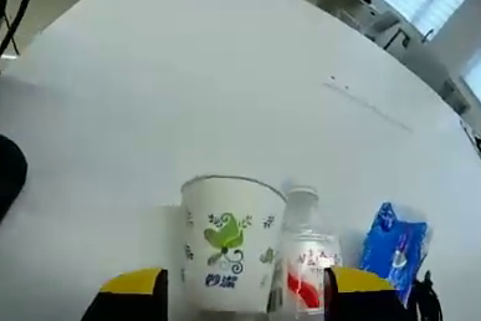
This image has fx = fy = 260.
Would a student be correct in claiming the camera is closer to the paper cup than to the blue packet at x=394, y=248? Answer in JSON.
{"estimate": "yes"}
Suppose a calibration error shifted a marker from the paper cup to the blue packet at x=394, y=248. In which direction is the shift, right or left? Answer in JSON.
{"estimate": "right"}
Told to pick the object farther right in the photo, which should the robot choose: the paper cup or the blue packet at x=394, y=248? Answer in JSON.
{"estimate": "the blue packet"}
